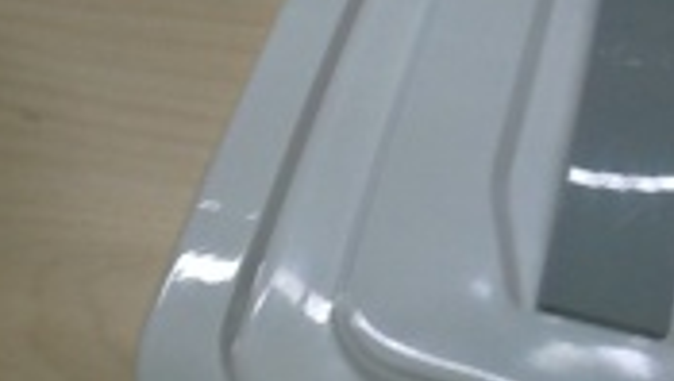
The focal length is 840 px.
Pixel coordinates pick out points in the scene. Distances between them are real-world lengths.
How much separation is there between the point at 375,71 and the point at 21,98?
93mm

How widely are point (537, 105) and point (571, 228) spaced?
3.5 cm

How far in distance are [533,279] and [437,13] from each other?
3.11 inches

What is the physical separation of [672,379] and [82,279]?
0.122 metres

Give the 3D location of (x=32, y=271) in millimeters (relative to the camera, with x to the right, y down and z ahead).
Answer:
(-70, 19, 187)

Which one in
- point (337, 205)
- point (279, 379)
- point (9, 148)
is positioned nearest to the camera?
point (279, 379)

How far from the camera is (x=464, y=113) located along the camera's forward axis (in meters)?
0.195

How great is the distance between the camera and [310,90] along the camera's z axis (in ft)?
0.648

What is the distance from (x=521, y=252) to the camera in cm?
17.0

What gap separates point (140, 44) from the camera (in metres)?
0.223

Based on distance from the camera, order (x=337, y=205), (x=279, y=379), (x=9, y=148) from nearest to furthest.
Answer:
(x=279, y=379)
(x=337, y=205)
(x=9, y=148)

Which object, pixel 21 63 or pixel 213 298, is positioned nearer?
pixel 213 298

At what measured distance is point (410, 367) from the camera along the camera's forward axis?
156 millimetres

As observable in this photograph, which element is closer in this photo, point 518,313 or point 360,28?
point 518,313

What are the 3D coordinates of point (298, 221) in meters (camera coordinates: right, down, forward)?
(-0.009, 0.007, 0.182)

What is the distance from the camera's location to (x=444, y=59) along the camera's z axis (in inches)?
8.06

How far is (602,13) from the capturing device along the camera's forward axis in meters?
0.206

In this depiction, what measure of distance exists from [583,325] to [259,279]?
0.064 metres

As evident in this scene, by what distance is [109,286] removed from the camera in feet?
0.601

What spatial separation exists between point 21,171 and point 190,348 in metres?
0.074

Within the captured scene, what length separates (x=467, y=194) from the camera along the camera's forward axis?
18.1cm

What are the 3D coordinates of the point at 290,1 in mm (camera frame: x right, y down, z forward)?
(-12, -47, 214)

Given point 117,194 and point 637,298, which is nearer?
point 637,298
